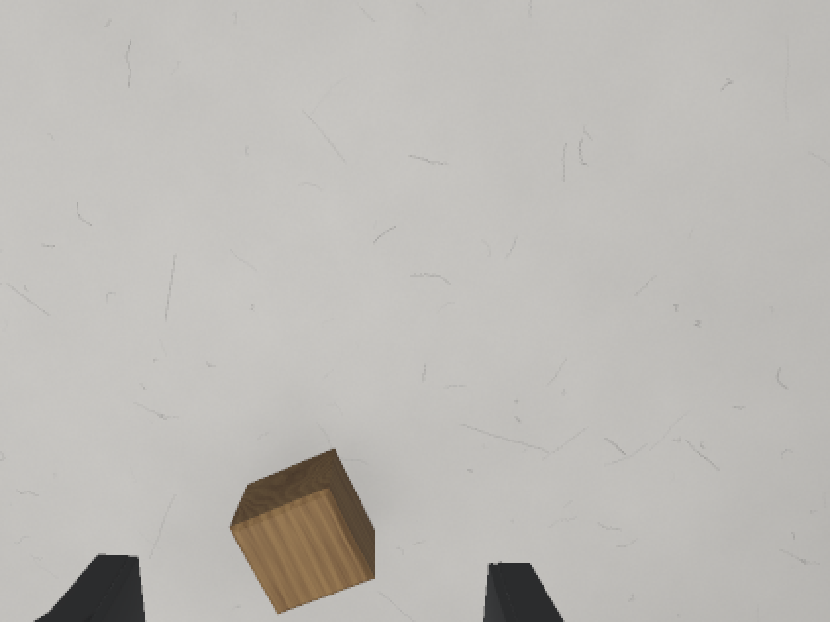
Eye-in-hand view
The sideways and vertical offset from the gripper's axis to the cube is 0.3 cm to the left and 0.7 cm up.
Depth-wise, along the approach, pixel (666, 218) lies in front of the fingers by 4.4 cm.
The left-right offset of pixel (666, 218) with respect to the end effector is 8.9 cm to the right.
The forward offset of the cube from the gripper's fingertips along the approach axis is 1.4 cm.
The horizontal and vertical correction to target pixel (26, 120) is 7.5 cm to the left and 10.5 cm up.
